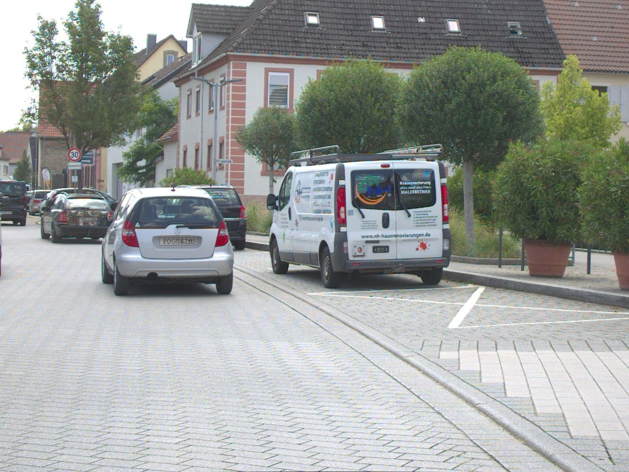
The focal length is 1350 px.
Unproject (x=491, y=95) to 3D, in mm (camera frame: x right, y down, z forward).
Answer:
(3491, -2759, 26599)

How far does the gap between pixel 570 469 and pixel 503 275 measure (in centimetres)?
1556

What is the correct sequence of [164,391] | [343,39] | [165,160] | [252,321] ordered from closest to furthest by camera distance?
[164,391] → [252,321] → [343,39] → [165,160]

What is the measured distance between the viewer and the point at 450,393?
1081 cm

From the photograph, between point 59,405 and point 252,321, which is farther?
point 252,321

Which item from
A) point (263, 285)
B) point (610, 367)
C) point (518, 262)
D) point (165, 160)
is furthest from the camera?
point (165, 160)

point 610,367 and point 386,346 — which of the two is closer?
point 610,367

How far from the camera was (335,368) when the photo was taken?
40.6ft

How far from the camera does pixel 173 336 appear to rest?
15.1 metres

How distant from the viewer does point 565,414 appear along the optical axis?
9483 millimetres

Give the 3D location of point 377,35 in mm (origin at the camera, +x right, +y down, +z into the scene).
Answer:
(2742, -8632, 58554)

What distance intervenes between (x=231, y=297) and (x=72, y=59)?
1596 inches

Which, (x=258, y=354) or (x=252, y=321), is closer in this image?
(x=258, y=354)

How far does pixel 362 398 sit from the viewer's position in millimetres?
10589

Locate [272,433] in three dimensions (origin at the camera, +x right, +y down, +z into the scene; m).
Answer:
(-0.28, 1.31, 9.02)

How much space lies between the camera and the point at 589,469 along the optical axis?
7.70 meters

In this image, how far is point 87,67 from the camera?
5650cm

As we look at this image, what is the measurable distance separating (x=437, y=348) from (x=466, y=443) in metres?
5.13

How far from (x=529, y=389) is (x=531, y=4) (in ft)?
172

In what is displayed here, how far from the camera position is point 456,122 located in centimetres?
2673

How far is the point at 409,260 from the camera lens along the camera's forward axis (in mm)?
20351

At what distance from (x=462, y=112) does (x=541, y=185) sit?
6.01 m

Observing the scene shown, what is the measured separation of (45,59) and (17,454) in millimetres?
50634
